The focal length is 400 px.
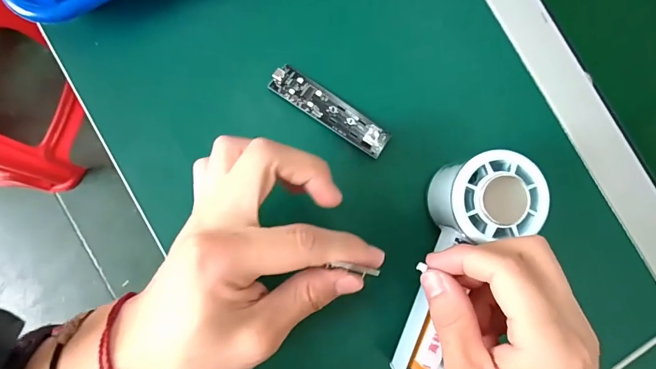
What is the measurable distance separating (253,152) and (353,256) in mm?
69

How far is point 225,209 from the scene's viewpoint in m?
0.192

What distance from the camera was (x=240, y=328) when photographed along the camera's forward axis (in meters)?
0.182

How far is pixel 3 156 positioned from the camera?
0.751 meters

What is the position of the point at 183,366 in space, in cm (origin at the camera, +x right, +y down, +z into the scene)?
(-6.6, 8.3, 18.2)

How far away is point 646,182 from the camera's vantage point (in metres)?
0.307

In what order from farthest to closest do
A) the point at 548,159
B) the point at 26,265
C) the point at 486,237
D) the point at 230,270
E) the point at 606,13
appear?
1. the point at 606,13
2. the point at 26,265
3. the point at 548,159
4. the point at 486,237
5. the point at 230,270

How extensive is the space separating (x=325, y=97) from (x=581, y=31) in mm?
1240

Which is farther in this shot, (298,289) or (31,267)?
(31,267)

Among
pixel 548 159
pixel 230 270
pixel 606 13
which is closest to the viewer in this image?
pixel 230 270

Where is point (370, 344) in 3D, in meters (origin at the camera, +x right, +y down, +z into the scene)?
(0.028, 0.107, 0.266)

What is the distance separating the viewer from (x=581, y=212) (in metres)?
0.309

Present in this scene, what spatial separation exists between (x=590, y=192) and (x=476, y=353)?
18.5 cm

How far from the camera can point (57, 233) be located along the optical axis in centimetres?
95.9

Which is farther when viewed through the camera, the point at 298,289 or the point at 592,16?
the point at 592,16

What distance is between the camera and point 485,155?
0.763ft

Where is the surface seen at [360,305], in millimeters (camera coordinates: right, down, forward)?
(22, 82, 270)

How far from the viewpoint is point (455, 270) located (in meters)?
0.212

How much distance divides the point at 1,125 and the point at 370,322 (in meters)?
1.187

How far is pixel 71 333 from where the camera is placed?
0.212 m

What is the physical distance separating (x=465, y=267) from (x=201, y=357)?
0.136 metres

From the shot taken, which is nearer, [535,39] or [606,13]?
[535,39]

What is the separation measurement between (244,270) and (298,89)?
0.152m
